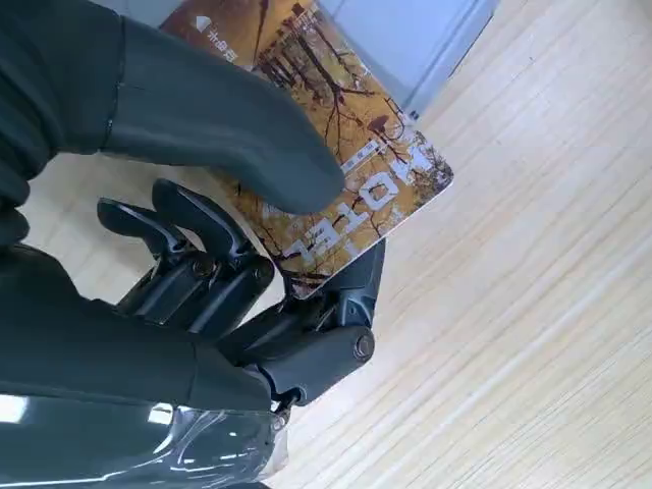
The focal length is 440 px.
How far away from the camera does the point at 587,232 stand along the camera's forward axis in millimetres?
201

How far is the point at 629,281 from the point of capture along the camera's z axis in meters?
0.210

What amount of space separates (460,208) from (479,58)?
6.1cm

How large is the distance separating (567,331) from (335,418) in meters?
0.126

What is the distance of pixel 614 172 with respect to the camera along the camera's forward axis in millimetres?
192

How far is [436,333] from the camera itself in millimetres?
214

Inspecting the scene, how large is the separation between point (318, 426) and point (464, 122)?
16.5 centimetres

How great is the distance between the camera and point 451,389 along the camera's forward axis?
226 mm

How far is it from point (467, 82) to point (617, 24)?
6.3 cm

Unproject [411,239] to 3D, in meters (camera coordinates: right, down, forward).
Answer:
(0.038, -0.002, 0.197)

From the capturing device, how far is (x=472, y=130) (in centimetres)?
18.2

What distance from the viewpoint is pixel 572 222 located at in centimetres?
19.8

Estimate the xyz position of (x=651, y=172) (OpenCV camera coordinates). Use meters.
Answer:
(0.145, -0.032, 0.193)

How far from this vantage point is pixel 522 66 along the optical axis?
0.572 feet
